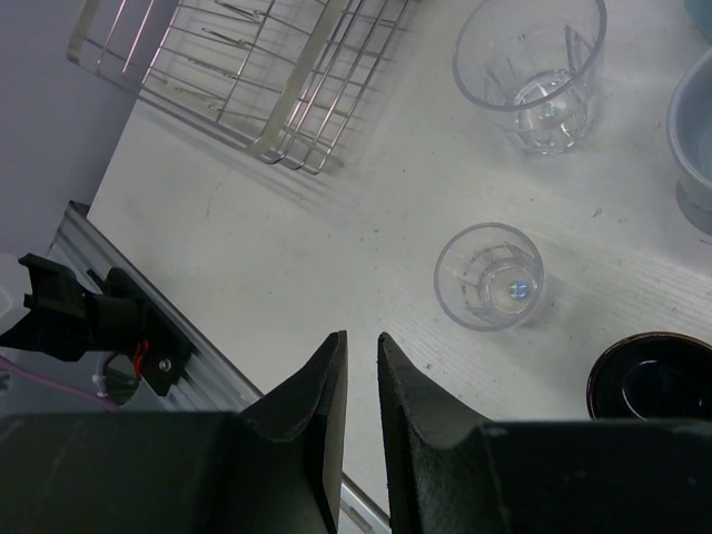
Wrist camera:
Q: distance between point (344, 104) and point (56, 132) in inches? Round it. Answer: 19
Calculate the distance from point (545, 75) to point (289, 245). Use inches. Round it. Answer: 10
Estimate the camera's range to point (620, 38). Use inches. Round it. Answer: 12
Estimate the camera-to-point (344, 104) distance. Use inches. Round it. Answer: 17
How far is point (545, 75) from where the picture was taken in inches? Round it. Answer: 13
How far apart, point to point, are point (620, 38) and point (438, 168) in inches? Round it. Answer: 6
